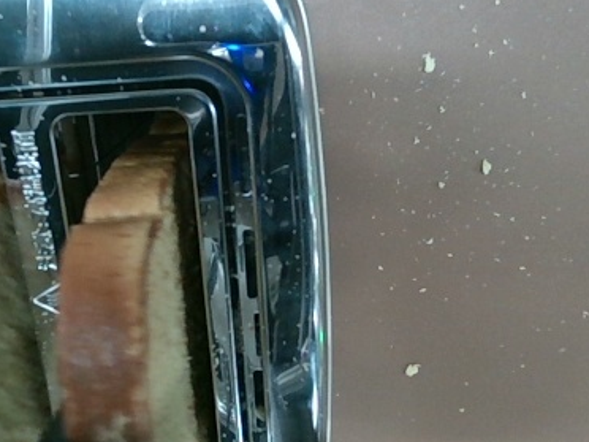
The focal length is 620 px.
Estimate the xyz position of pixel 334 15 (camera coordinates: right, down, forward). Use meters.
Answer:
(0.020, -0.106, 0.317)

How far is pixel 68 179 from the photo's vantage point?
0.163 meters

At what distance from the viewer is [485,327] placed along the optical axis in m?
0.383

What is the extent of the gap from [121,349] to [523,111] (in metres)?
0.278

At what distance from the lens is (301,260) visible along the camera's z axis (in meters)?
0.167

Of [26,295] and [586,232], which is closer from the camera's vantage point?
[26,295]

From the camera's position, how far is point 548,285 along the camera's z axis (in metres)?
0.374

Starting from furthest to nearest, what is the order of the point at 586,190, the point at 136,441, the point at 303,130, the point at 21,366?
the point at 586,190
the point at 21,366
the point at 303,130
the point at 136,441

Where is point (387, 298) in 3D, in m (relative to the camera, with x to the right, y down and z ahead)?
(0.054, 0.046, 0.375)

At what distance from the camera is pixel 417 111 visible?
1.102 feet

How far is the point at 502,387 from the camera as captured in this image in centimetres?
39.8

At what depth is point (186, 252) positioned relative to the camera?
0.163 m

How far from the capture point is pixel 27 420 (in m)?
0.184

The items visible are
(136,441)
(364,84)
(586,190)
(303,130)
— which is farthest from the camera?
(586,190)

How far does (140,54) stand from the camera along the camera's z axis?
145 mm

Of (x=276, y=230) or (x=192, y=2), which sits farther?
(x=276, y=230)

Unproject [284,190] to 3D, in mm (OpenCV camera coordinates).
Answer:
(-3, -8, 160)

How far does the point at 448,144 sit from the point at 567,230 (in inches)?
3.36

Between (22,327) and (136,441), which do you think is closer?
(136,441)

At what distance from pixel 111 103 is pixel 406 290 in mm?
259

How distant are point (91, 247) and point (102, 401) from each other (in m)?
0.033

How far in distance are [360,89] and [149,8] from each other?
0.203 m

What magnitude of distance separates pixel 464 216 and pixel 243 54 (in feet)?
0.784
